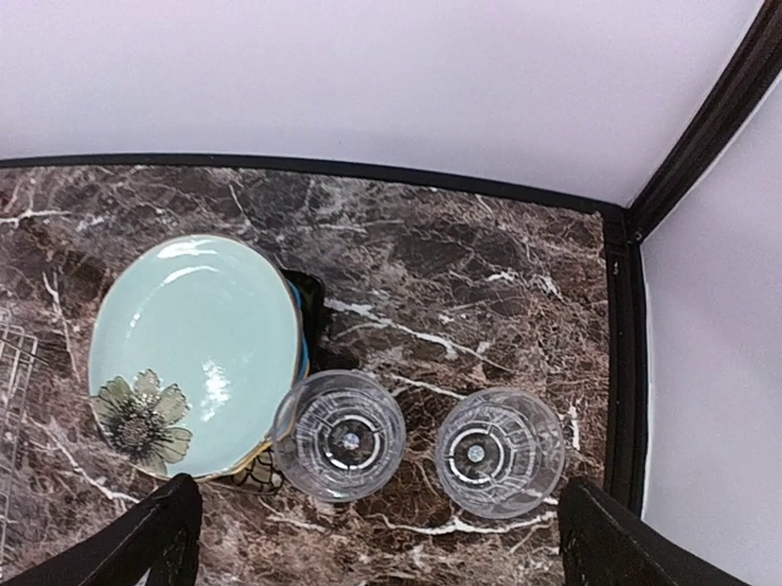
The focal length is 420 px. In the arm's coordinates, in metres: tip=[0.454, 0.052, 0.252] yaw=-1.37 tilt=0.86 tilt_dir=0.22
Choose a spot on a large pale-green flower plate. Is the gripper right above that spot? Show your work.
Large pale-green flower plate: at (193, 353)
Going straight down, the gripper lands at: (388, 480)
Error right in the picture ≈ -0.151 m
Error up in the picture ≈ 0.090 m
Picture right, in the arm's axes = (cos(yaw), sin(yaw)) = (cos(-1.37), sin(-1.37)) = (0.199, -0.980)
Picture up, in the arm's axes = (-sin(yaw), cos(yaw)) = (0.980, 0.199)
Move = error right · picture right + error up · picture up = -0.151 · (0.199, -0.980) + 0.090 · (0.980, 0.199) = (0.058, 0.166) m
Goal = tip + move = (0.454, 0.052) + (0.058, 0.166) = (0.512, 0.218) m
Length of the move = √(0.058² + 0.166²) = 0.176 m
Lined up (within 0.02 m)? 0.176 ≥ 0.02, so no
